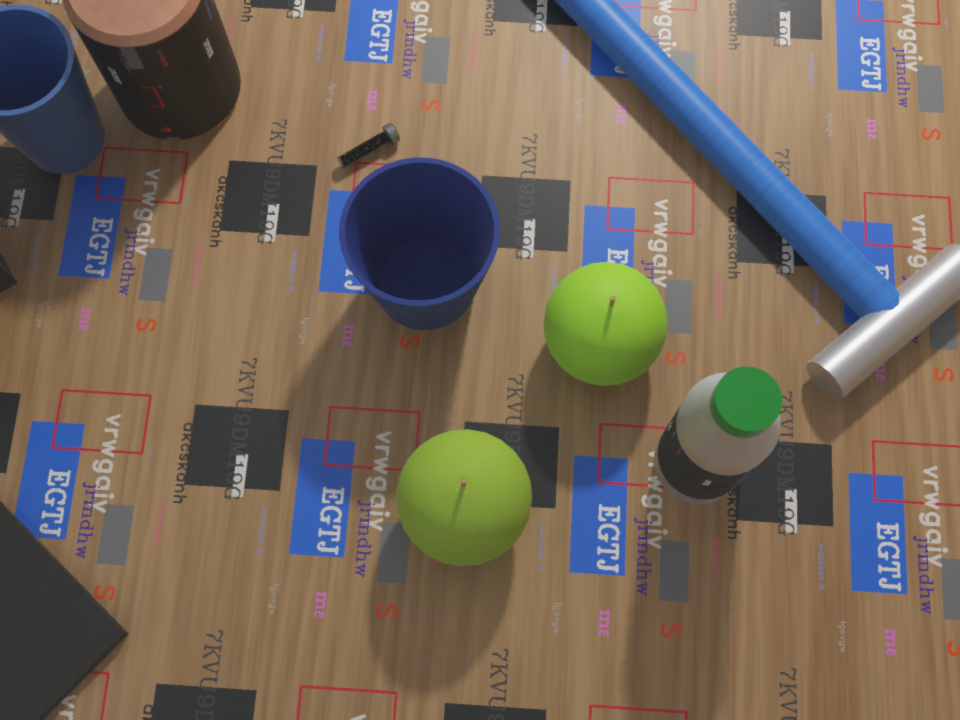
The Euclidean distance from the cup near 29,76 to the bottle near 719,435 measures 440 millimetres.
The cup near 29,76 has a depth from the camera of 685 millimetres.
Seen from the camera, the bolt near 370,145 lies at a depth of 703 millimetres.
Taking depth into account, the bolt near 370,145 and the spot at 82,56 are 190 millimetres apart.
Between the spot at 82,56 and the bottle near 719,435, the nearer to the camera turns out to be the bottle near 719,435.
